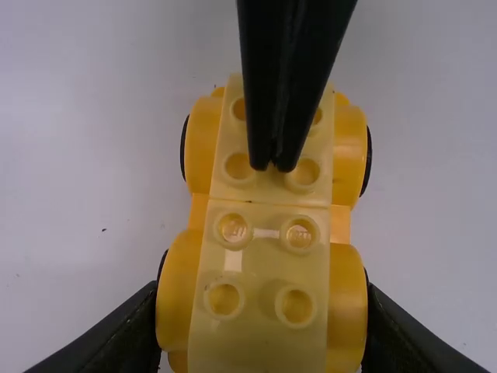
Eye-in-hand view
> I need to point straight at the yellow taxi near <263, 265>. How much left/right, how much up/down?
0.2 cm right; 2.6 cm up.
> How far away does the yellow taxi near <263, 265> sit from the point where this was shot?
About 7.1 cm.
